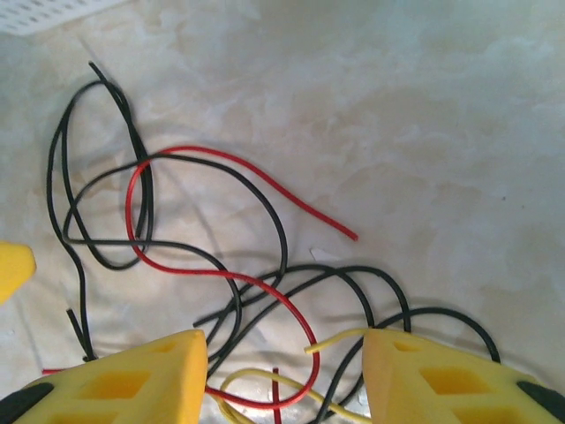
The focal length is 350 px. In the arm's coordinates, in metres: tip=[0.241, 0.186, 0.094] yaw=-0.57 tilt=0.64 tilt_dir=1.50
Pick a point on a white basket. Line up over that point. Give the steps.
White basket: at (22, 17)
Going straight down, the gripper lands at: (341, 302)
Error right in the picture ≈ -0.198 m
Error up in the picture ≈ 0.179 m
Picture right, in the arm's axes = (cos(yaw), sin(yaw)) = (cos(-0.57), sin(-0.57)) = (0.842, -0.540)
Picture up, in the arm's axes = (-sin(yaw), cos(yaw)) = (0.540, 0.842)
Move = error right × picture right + error up × picture up = -0.198 × (0.842, -0.540) + 0.179 × (0.540, 0.842) = (-0.070, 0.258) m
Target = tip + move = (0.241, 0.186) + (-0.070, 0.258) = (0.171, 0.444) m
Length of the move = √((-0.070)² + 0.258²) = 0.267 m
Already lined up (within 0.02 m)? 0.267 ≥ 0.02, so no
